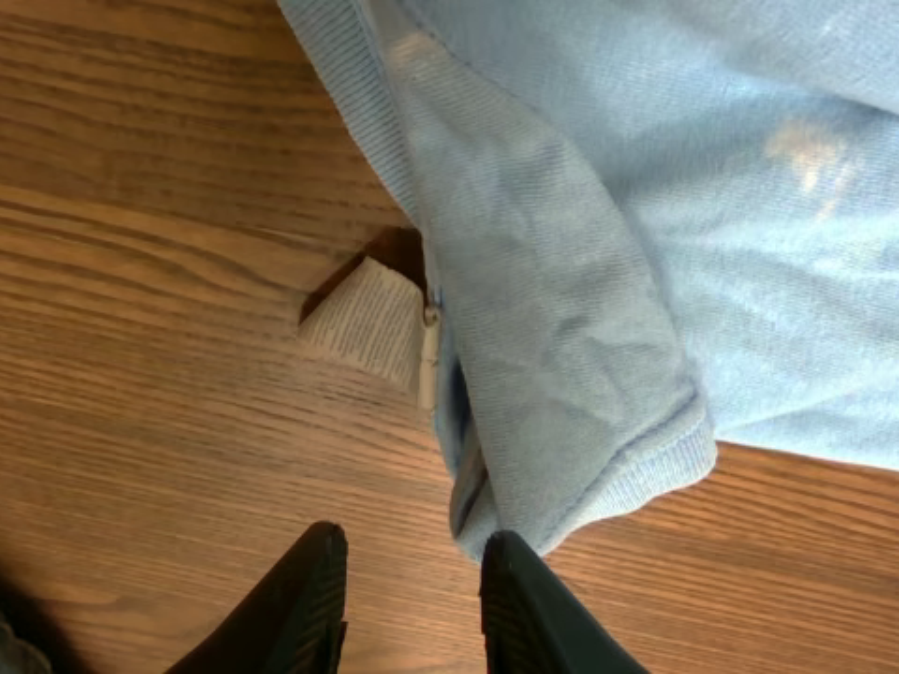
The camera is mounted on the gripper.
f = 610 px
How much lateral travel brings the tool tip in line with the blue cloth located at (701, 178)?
right by 6 cm
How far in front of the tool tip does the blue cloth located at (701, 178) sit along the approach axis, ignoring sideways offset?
7 cm
